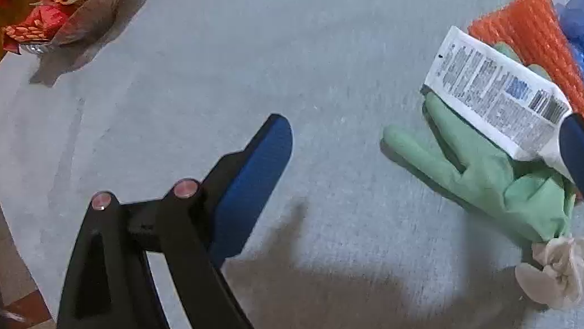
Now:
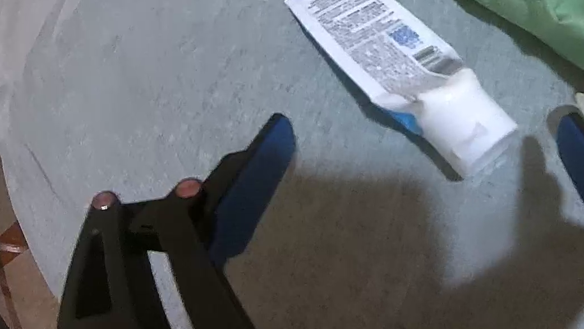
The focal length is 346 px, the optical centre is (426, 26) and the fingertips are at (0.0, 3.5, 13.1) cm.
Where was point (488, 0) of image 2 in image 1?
[449, 184]
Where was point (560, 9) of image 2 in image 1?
[509, 191]
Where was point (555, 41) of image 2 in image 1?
[504, 221]
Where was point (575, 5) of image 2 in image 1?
[522, 188]
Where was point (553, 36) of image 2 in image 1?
[502, 218]
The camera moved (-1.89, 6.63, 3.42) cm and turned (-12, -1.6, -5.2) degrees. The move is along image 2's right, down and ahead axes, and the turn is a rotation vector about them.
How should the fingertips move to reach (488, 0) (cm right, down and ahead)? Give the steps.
Same point in image 1: (449, 184)
Lens distortion: too large to triangulate
Depth by eye ≈ 16.7 cm
Right of the camera = (x − centre x) × depth / focal length = (488 − 426) × 16.7 / 346 = 3.0 cm
Down from the camera = (y − centre y) × depth / focal length = (0 − 26) × 16.7 / 346 = -1.3 cm
Offset = (right, down, depth) − fingertips = (3.0, -1.3, 16.7) − (0.0, 3.5, 13.1) = (3.0, -4.8, 3.6) cm
Would closing now pinch that exact spot? no
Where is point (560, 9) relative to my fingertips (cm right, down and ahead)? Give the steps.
Same point in image 1: (509, 191)
Lens distortion: too large to triangulate
Depth by eye ≈ 14.4 cm
Right of the camera ≈ 5.9 cm
Down from the camera ≈ -0.7 cm
Offset = (right, down, depth) − fingertips = (5.9, -0.7, 14.4) − (0.0, 3.5, 13.1) = (5.9, -4.2, 1.3) cm
Would closing now pinch that exact spot? no
